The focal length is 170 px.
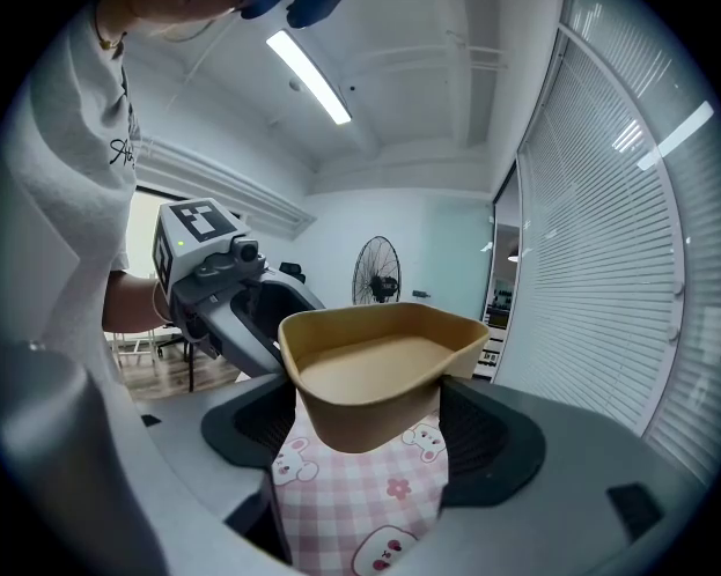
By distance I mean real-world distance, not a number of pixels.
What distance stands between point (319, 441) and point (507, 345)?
4.647 ft

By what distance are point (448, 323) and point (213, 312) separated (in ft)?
0.612

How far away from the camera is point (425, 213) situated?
7.274 feet

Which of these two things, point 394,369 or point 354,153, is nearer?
point 394,369

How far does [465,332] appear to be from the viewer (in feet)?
0.399

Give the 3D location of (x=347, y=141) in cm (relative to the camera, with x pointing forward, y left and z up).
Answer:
(250.5, 23.2, 253.4)

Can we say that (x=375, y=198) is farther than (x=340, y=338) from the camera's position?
Yes

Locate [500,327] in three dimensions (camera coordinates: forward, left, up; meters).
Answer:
(2.002, -1.946, -0.555)

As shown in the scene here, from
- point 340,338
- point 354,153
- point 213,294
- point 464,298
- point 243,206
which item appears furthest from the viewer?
point 354,153

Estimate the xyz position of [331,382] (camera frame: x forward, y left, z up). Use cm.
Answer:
(12.0, 2.2, -7.0)

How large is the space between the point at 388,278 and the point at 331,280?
157.3 cm

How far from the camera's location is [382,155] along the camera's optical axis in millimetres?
2564

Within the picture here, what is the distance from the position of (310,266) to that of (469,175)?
291.0cm

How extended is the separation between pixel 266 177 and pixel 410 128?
239.9 cm

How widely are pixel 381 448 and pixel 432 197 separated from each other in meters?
2.675

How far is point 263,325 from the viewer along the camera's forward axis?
195 millimetres

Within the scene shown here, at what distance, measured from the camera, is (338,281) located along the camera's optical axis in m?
2.750

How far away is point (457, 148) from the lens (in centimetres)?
206.5

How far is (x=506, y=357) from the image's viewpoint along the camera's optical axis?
99.9 cm

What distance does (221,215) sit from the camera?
0.154 metres

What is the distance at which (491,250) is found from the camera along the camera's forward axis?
1868 mm

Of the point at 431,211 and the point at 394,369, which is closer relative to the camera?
the point at 394,369

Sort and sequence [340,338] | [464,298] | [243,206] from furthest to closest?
[243,206] > [464,298] > [340,338]
